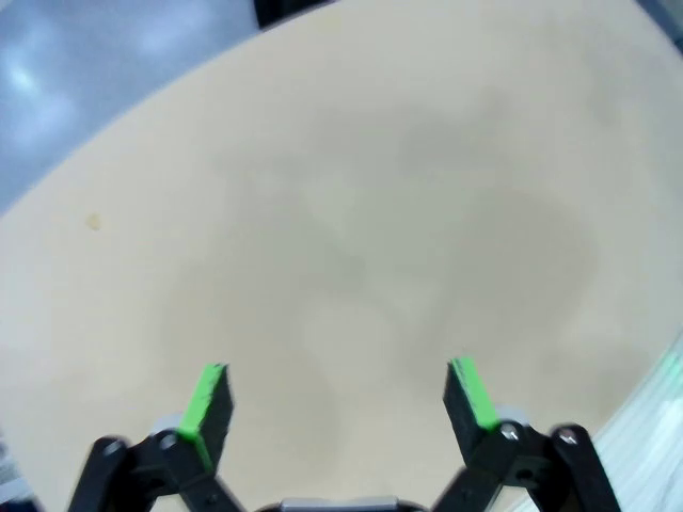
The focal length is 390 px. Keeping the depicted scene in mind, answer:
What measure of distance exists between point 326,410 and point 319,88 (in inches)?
12.65

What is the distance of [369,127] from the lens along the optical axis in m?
0.38

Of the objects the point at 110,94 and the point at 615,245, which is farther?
the point at 110,94

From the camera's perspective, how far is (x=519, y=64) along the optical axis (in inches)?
15.81

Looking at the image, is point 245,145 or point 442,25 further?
point 442,25

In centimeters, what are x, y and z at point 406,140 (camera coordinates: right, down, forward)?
(6.6, -12.3, 37.5)

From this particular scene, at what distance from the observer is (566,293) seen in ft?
1.16

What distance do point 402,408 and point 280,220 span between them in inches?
8.10

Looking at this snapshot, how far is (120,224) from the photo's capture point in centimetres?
34.9

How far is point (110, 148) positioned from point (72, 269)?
0.14m

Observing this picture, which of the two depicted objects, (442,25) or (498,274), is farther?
(442,25)

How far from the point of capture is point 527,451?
0.09m

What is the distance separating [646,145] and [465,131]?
0.934 feet

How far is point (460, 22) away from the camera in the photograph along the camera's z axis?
0.41m

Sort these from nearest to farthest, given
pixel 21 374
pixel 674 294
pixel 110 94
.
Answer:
pixel 21 374, pixel 674 294, pixel 110 94

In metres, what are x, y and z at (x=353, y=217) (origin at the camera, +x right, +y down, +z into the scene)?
(0.012, -0.042, 0.358)

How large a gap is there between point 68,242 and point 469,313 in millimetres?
416

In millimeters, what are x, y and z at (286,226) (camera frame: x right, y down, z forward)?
(-50, -33, 354)

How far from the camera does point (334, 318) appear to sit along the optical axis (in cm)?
34.2

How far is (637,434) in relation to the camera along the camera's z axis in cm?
35.4

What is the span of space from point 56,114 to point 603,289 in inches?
78.80

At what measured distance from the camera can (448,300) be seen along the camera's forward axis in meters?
0.35

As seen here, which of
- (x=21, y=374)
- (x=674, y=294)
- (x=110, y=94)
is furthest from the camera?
(x=110, y=94)
